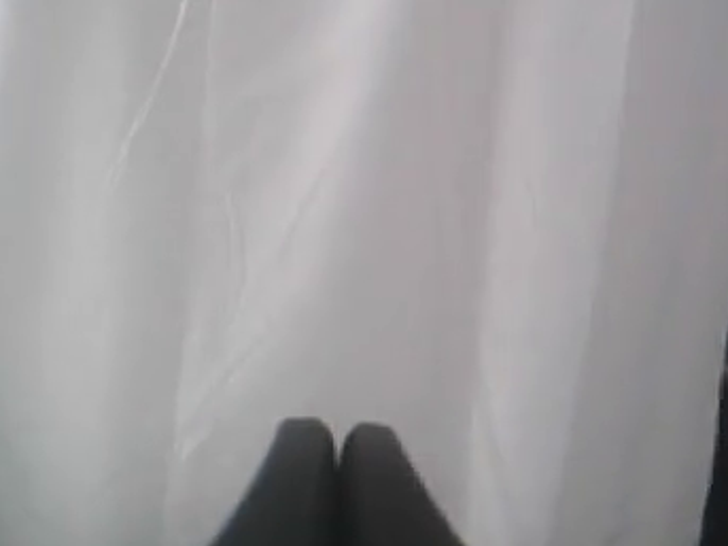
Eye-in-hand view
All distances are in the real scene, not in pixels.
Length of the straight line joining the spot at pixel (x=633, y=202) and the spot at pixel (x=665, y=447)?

~191 mm

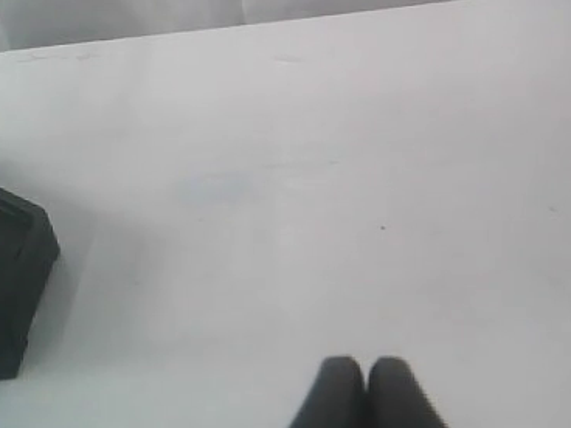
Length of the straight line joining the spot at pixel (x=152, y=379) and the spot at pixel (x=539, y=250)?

~204 mm

